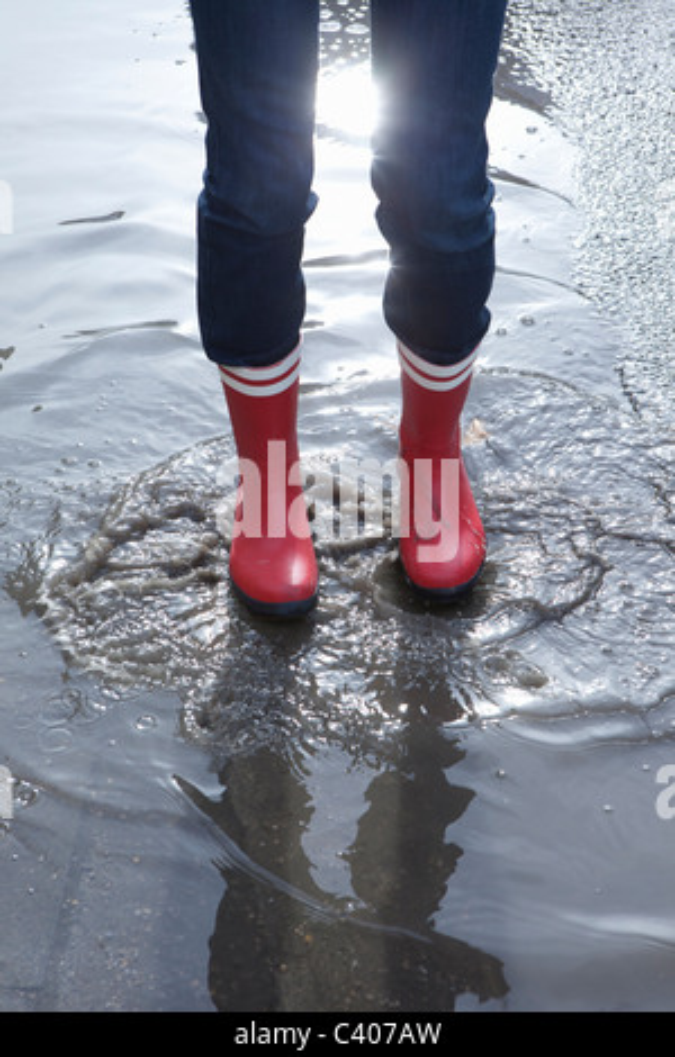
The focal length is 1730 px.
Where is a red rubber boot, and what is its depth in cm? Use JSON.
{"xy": [268, 491], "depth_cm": 226.3}
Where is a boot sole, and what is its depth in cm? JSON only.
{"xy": [277, 608], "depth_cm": 220.2}
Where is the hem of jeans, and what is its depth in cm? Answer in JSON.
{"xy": [253, 356], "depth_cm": 212.5}
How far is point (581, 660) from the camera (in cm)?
215.6
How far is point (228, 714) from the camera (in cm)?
208.4
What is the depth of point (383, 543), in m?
2.363
